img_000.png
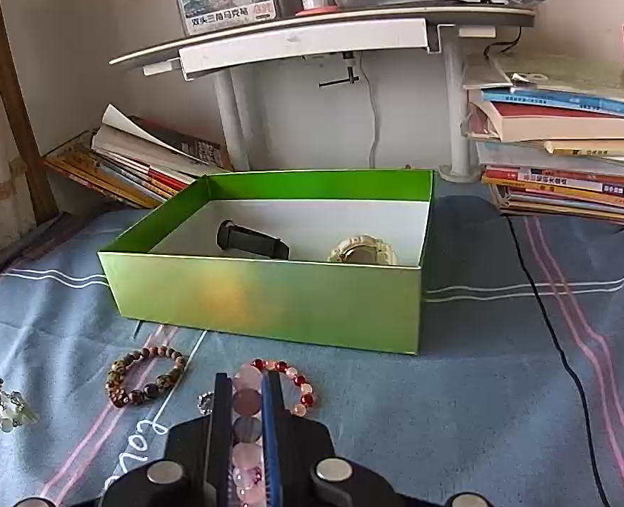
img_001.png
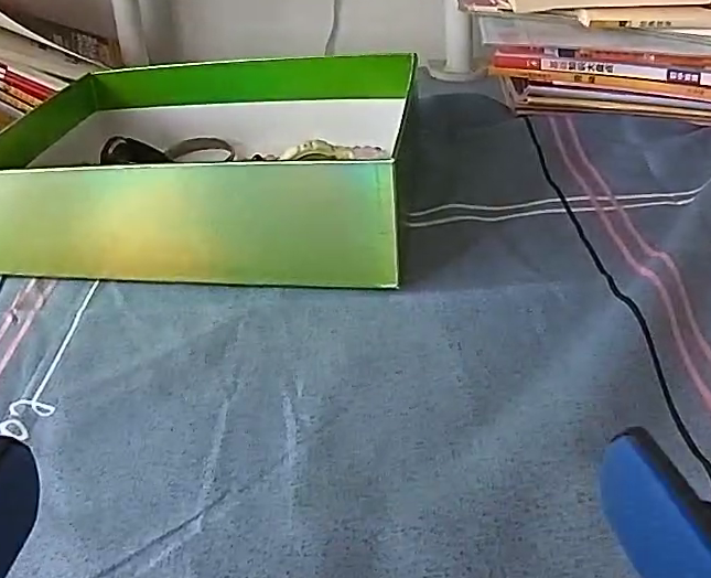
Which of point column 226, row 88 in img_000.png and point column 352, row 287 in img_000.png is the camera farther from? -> Between point column 352, row 287 in img_000.png and point column 226, row 88 in img_000.png, the one that lies farther from the camera is point column 226, row 88 in img_000.png.
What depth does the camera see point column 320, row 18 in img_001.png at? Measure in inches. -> Looking through the camera, point column 320, row 18 in img_001.png is about 28.1 inches away.
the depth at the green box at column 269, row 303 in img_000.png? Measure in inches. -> The green box at column 269, row 303 in img_000.png has a depth from the camera of 12.8 inches.
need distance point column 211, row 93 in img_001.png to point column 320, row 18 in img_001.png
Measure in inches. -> Measured point to point, point column 211, row 93 in img_001.png and point column 320, row 18 in img_001.png are 10.2 inches apart.
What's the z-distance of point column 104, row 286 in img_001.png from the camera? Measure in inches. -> The z-distance from the camera to point column 104, row 286 in img_001.png is 14.9 inches.
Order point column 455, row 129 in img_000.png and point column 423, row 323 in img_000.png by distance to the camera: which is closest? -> When point column 455, row 129 in img_000.png and point column 423, row 323 in img_000.png are compared by distance to the camera, the closer is point column 423, row 323 in img_000.png.
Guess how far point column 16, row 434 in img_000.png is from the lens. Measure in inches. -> Point column 16, row 434 in img_000.png sits 10.1 inches from the camera.
